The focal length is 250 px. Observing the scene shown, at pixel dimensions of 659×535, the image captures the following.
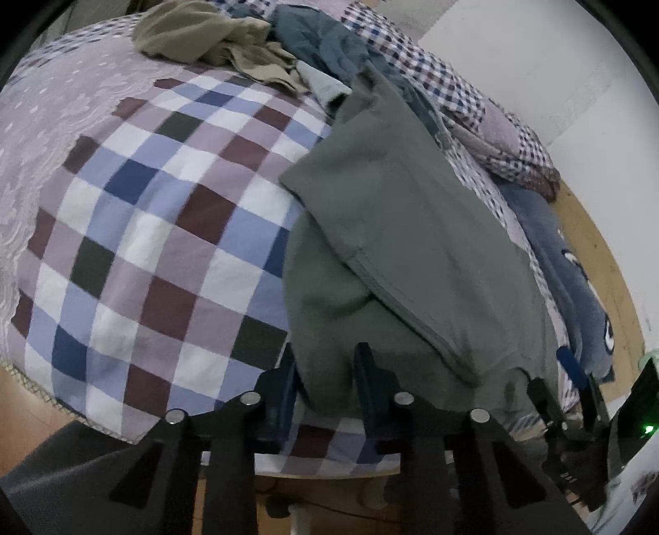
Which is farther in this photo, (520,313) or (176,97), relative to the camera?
(520,313)

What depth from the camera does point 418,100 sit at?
0.269 metres

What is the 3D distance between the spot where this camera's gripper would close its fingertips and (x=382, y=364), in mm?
33

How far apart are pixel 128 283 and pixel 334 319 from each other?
100 mm

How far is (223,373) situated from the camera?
0.350 feet

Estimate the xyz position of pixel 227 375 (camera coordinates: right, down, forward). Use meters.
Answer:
(-0.046, 0.042, 0.107)

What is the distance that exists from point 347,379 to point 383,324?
0.036m

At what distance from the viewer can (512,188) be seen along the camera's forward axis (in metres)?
0.915

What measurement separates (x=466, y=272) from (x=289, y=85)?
0.701 feet

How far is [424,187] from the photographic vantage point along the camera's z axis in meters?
0.184

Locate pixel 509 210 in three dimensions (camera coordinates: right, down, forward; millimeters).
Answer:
(739, -301, 791)

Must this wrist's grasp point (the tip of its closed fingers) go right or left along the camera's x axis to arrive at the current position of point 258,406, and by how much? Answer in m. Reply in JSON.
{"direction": "left", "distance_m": 0.022}

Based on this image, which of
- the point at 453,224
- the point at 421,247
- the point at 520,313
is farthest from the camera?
the point at 520,313

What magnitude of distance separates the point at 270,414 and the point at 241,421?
0.43 inches

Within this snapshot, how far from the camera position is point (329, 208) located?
0.130 meters

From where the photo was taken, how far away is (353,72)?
0.742ft

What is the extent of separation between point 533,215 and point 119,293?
1.277m

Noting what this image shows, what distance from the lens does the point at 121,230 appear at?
0.280 ft

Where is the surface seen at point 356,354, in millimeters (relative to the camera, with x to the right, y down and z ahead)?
(15, 32, 113)

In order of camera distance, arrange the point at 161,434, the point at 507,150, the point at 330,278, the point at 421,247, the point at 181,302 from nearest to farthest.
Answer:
the point at 161,434 < the point at 181,302 < the point at 330,278 < the point at 421,247 < the point at 507,150

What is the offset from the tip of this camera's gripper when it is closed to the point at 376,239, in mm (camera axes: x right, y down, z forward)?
(29, -60, 11)

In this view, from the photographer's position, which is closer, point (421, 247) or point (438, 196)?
point (421, 247)

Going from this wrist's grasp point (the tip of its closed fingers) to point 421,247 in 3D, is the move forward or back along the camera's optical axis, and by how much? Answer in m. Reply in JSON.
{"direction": "forward", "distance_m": 0.029}

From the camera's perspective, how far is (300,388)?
117mm

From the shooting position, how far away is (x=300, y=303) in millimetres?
117
